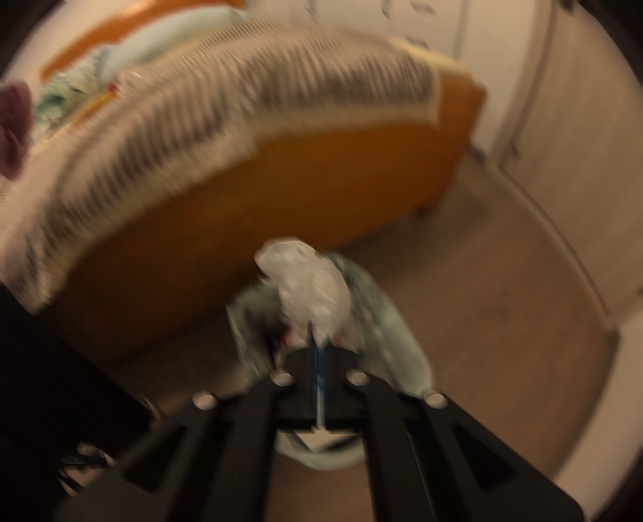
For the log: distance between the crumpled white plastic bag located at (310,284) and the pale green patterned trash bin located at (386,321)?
About 21 centimetres.
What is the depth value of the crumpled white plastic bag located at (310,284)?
About 13 centimetres.
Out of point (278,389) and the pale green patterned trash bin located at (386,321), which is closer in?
Point (278,389).
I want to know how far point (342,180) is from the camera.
About 38 centimetres.
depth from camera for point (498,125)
About 66 centimetres.
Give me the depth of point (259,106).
About 22 centimetres.
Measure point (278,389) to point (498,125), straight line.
About 109 centimetres.
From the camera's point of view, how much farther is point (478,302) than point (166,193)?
About 32 centimetres.
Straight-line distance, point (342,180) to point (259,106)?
About 20 centimetres.
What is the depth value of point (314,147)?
About 30 centimetres.
